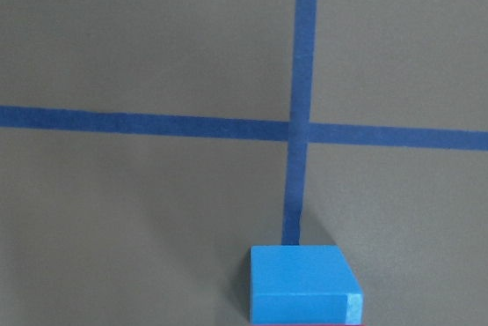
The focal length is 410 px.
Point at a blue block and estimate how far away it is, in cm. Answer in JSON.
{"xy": [302, 285], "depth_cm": 18.1}
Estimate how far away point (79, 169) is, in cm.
20.1
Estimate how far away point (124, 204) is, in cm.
20.8
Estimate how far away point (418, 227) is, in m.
0.23
